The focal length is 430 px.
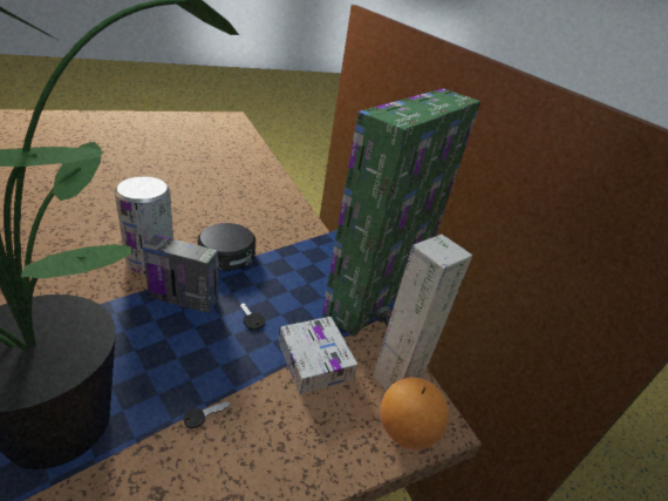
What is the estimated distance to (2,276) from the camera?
1.038ft

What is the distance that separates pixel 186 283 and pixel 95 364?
0.654ft

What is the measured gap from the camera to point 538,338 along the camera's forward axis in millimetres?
735

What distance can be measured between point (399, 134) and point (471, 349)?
2.027 ft

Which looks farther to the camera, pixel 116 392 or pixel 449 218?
pixel 449 218

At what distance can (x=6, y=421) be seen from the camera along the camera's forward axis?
32.3 cm

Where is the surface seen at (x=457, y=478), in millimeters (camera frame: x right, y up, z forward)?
(286, -524, 998)

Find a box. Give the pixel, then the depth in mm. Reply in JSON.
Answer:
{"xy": [182, 272], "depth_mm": 539}

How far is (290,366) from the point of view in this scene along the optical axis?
0.51 metres

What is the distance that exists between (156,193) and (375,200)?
0.952ft

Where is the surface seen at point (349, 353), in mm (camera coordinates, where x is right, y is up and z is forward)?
(19, -121, 510)

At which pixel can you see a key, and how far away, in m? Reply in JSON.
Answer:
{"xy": [253, 319], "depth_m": 0.567}

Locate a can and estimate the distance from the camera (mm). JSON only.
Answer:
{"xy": [143, 216], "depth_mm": 555}

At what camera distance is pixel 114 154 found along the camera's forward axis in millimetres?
888

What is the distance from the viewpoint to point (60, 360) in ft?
1.16

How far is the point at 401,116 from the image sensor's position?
440mm

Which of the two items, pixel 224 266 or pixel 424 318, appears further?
pixel 224 266

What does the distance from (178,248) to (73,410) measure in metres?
0.23

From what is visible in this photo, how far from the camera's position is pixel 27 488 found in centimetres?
37.7
